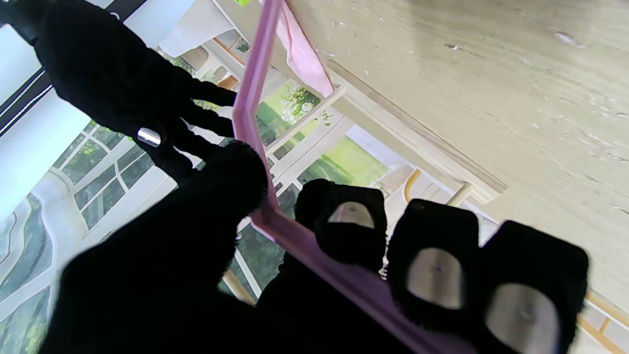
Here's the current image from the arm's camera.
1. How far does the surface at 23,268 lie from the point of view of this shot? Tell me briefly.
Roughly 31.2 in from the viewpoint.
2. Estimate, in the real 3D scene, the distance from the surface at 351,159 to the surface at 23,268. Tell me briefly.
approx 40.7 in
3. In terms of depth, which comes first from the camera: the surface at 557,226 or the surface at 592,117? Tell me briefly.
the surface at 592,117
